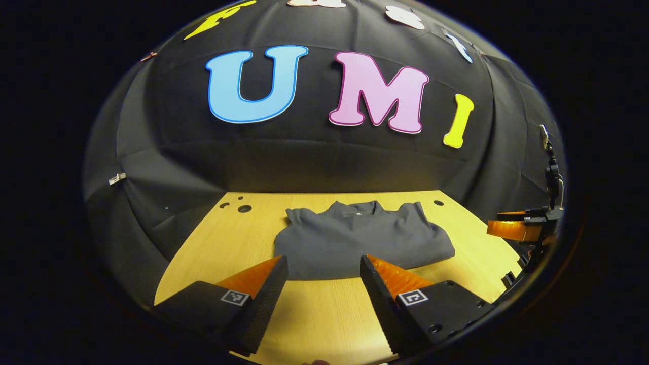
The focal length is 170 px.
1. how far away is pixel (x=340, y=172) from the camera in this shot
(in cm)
about 61.1 cm
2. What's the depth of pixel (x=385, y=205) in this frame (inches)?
about 23.7 in
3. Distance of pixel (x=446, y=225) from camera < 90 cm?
yep
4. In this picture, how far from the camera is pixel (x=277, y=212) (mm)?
about 547 mm
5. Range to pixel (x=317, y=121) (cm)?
about 47.4 cm
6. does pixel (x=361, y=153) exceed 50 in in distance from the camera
nope
